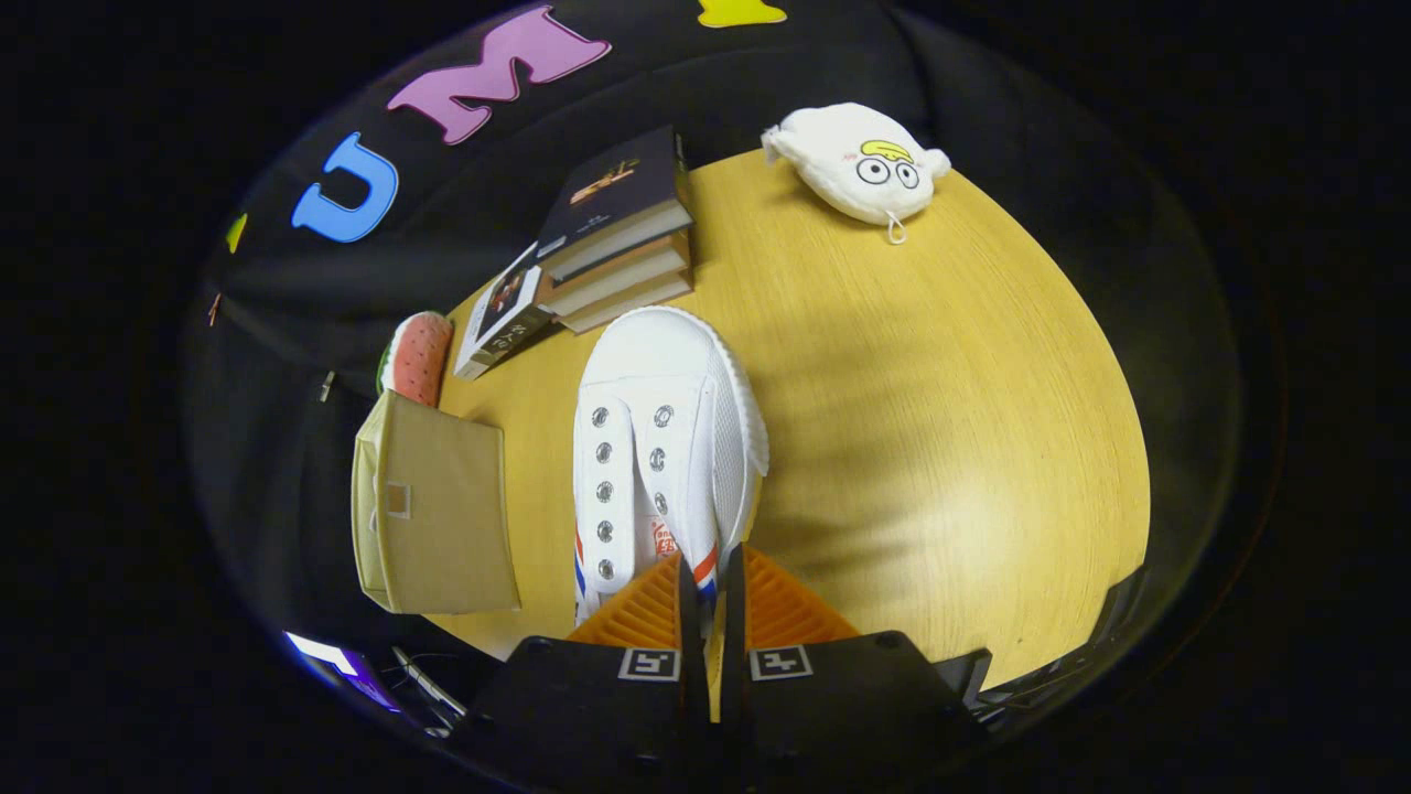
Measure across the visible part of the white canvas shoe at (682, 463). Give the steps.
Physical size ≈ 8.3 cm
Opposite edges: (574, 466), (769, 461)
Size in the image = √((769 - 574)² + (466 - 461)²) = 195 px
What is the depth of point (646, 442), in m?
0.141
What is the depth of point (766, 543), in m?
0.258
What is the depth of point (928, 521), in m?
0.210
